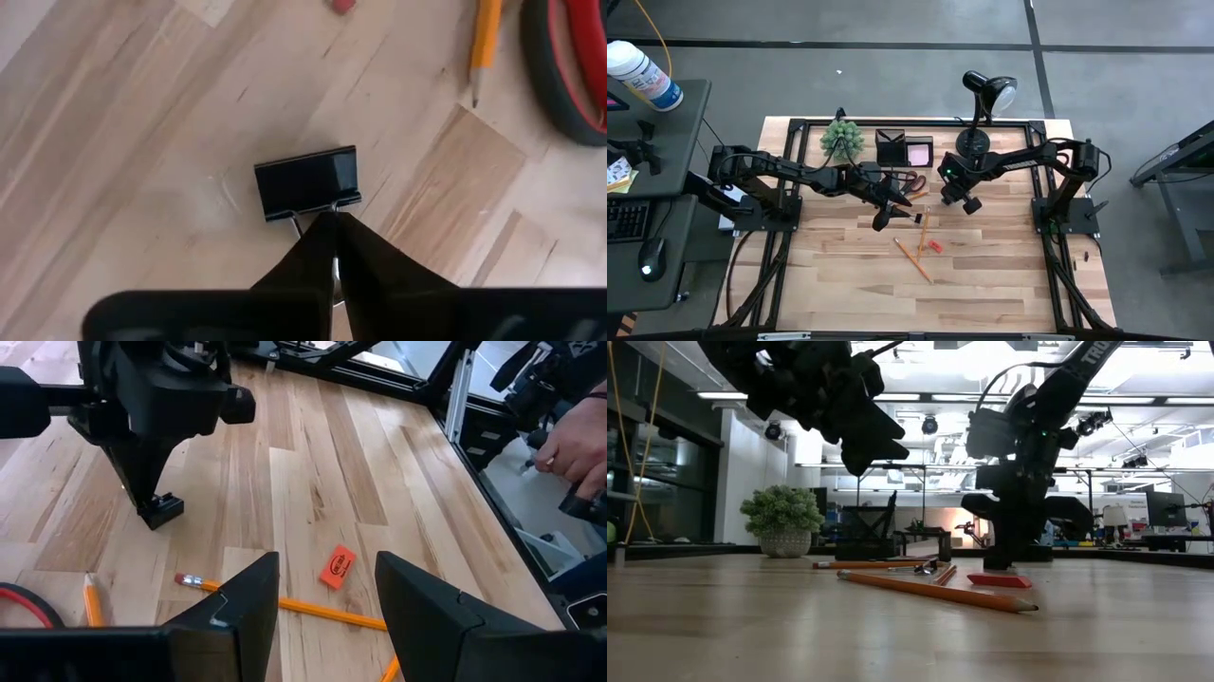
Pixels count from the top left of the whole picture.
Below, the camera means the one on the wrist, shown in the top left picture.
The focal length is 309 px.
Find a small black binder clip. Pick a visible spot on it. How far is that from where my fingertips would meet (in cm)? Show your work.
Where the fingertips would meet: pixel (338, 223), depth ≈ 10.9 cm
Small black binder clip: pixel (305, 183), depth ≈ 9.8 cm
Forward = object depth - fingertip depth = 9.8 - 10.9 = -1.1 cm
Right of the fingertips ≈ -1.2 cm
Down from the fingertips ≈ -1.5 cm
Straight-line distance = √(forward² + right² + down²) = √((-1.1)² + (-1.2)² + (-1.5)²) = 2.2 cm
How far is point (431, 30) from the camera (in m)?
0.106
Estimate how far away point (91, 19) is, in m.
0.090
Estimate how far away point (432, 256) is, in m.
0.109
